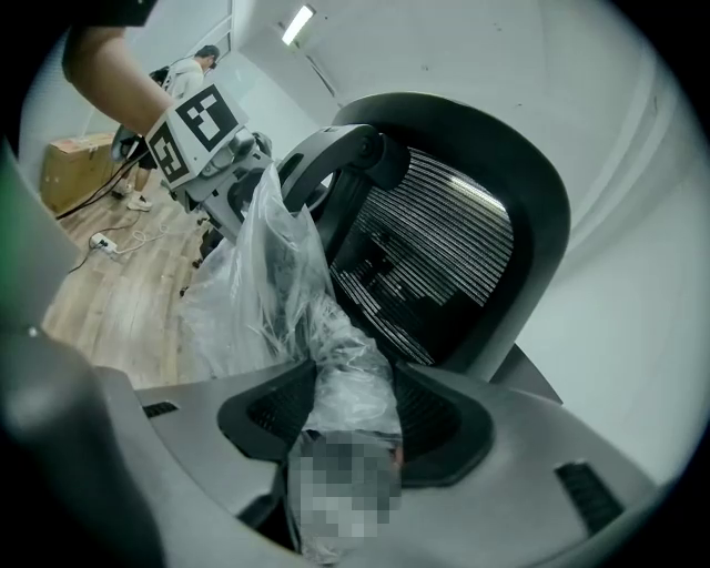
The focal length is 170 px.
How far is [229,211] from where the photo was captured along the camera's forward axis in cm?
15.6
